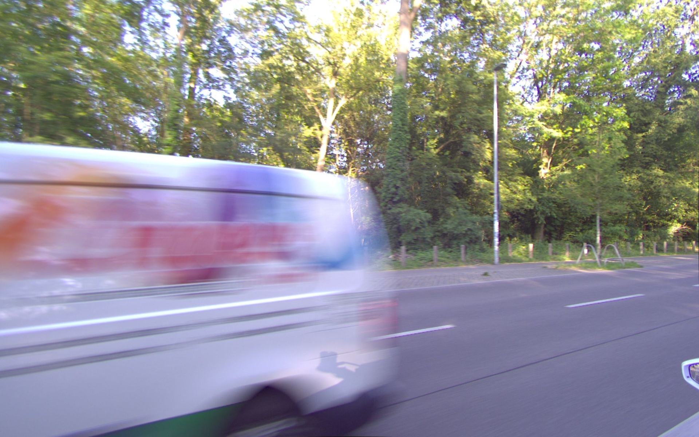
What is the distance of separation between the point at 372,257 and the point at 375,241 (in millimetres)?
96

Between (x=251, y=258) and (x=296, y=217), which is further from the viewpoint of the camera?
(x=296, y=217)

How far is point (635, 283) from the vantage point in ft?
33.1

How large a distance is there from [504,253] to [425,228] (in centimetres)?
1666

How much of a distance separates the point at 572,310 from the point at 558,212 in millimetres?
24083

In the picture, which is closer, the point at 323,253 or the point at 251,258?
the point at 251,258

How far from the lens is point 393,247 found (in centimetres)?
226

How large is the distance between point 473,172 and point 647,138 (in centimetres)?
1420

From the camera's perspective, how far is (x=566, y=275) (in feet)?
37.9

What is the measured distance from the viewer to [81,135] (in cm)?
1356

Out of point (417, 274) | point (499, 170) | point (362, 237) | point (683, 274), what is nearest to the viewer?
point (362, 237)

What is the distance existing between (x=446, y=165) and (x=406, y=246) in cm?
2443

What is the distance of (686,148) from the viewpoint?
83.9ft

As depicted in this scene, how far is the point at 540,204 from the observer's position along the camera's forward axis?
2385 centimetres

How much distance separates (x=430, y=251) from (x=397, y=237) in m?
0.27

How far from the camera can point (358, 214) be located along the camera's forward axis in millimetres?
2214

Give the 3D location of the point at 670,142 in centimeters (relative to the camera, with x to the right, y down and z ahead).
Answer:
(2326, -550, 2621)

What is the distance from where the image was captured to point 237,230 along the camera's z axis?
1812mm

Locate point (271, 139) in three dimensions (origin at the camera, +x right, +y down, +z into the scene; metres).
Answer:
(-3.16, -3.06, 14.03)

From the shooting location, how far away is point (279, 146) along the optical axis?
14.7 m

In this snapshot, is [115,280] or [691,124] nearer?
[115,280]

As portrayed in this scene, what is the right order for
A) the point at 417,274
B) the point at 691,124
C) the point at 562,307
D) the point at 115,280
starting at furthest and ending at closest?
1. the point at 691,124
2. the point at 562,307
3. the point at 115,280
4. the point at 417,274

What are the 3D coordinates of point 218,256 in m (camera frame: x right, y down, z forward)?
(-0.64, 0.17, 1.72)
